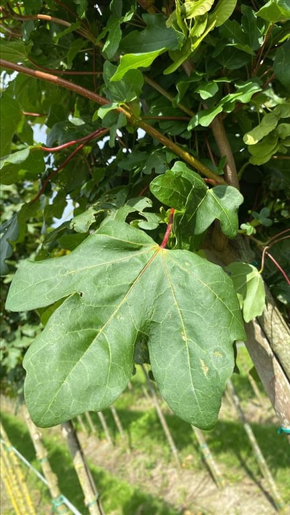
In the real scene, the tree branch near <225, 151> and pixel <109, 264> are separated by 6.7 inches, point to point.
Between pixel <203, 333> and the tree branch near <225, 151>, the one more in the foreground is pixel <203, 333>.
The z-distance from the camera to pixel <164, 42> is 23.4 inches.
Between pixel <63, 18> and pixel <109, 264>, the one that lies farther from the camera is pixel <63, 18>.
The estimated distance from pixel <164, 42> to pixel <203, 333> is 9.9 inches.
